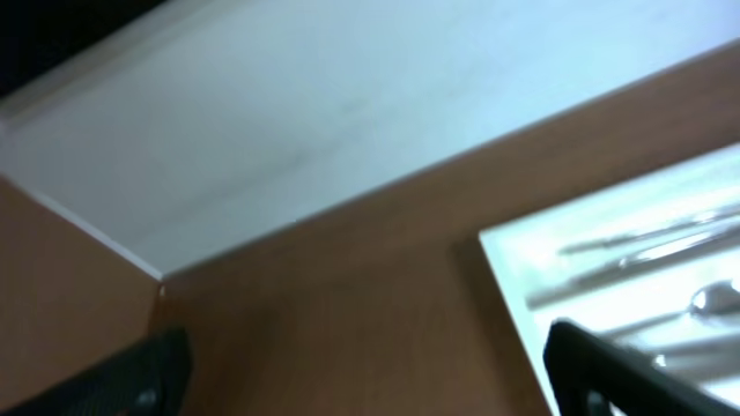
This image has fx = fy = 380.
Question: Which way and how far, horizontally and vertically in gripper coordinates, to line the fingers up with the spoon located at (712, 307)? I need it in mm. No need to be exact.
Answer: 340 to the right; 179 down

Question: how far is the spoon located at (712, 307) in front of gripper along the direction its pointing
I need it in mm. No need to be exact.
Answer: 219

